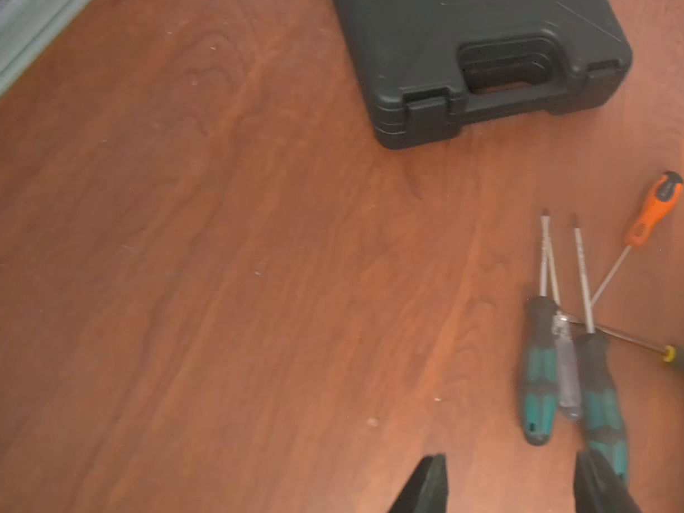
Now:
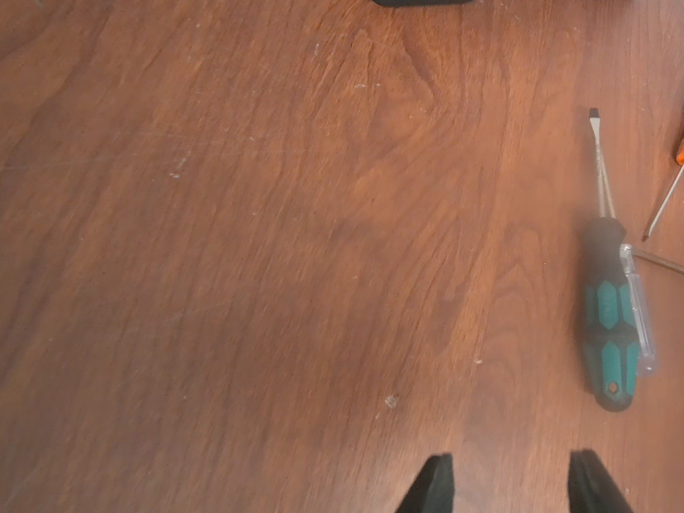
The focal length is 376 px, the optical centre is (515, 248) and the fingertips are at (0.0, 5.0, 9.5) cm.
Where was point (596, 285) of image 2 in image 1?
[527, 348]
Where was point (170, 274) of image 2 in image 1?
[251, 333]
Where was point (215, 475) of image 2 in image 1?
[263, 457]
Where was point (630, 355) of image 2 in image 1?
[547, 403]
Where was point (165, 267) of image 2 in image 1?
[248, 328]
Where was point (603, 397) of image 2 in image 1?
[526, 433]
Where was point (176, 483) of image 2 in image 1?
[243, 460]
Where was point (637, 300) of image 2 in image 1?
[565, 359]
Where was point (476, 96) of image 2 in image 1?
[453, 205]
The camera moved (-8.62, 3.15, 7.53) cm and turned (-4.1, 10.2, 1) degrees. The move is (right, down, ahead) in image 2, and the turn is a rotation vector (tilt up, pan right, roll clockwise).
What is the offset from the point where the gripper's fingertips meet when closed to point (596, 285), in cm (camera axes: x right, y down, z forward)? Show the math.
Same point in image 1: (527, 348)
Lens distortion: small
With the camera's turn undone = (527, 348) rotated by (4.1, -10.2, -1) degrees = (462, 321)
Disparity in x = 462 - 596 = -134 px
Pixels from centre = 462 - 515 = -53 px
Depth = (focal length × move right - pixels from centre × move ahead) / disparity = (376 × (-8.62) - (-53) × 7.53) / (-134) = (-3241.12 - (-399.09)) / (-134) = -2842.03 / (-134) = 21.2 cm
Right of the camera = (x - centre x) × depth / focal length = (596 - 515) × 21.2 / 376 = 4.6 cm
Down from the camera = (y - centre y) × depth / focal length = (285 - 248) × 21.2 / 376 = 2.1 cm
Offset = (right, down, depth) - fingertips = (4.6, 2.1, 21.2) - (0.0, 5.0, 9.5) = (4.6, -2.9, 11.7) cm
Between the fingers? no
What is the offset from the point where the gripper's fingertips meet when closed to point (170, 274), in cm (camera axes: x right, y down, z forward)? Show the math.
Same point in image 1: (251, 333)
Lens distortion: small, but non-square pixels can throw off triangulation
Depth ≈ 15.4 cm
Right of the camera = (x - centre x) × depth / focal length = (170 - 515) × 15.4 / 376 = -14.1 cm
Down from the camera = (y - centre y) × depth / focal length = (274 - 248) × 15.4 / 376 = 1.1 cm
Offset = (right, down, depth) - fingertips = (-14.1, 1.1, 15.4) - (0.0, 5.0, 9.5) = (-14.1, -3.9, 5.9) cm
Between the fingers? no
